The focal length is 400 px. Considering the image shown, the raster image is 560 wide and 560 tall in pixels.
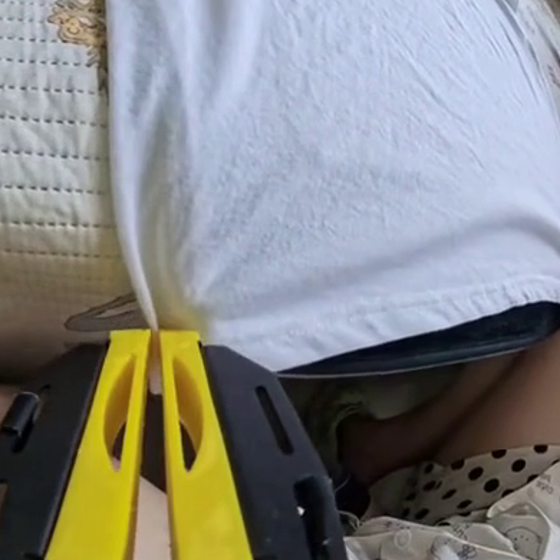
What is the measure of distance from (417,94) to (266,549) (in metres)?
0.323

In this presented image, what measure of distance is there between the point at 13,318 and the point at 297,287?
0.162 meters

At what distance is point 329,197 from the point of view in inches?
9.21

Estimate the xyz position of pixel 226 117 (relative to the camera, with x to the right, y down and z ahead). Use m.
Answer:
(-0.024, -0.085, 0.203)

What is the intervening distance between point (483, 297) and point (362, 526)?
0.317 meters

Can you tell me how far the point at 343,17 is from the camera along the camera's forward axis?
0.894 ft

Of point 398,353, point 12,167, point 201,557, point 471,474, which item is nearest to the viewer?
point 201,557

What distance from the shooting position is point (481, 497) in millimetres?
479

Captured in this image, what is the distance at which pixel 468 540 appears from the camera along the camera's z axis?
384 millimetres

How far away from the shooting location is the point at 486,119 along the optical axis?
36.3 centimetres

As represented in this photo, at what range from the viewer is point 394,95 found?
281 millimetres

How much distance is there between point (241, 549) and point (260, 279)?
15.5cm

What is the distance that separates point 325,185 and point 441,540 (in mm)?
387

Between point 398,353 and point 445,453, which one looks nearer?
point 398,353

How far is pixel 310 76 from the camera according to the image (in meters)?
0.240

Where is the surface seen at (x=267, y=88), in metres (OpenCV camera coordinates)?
(-0.002, -0.109, 0.221)

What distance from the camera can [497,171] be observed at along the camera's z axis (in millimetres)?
356

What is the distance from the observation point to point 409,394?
74.3 centimetres

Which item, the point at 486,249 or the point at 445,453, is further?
the point at 445,453

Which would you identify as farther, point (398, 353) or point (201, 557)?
point (398, 353)

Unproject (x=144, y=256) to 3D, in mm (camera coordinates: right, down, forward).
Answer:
(-62, -12, 179)

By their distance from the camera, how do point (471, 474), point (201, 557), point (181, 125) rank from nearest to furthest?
point (201, 557) → point (181, 125) → point (471, 474)

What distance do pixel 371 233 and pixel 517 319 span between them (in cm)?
24.8
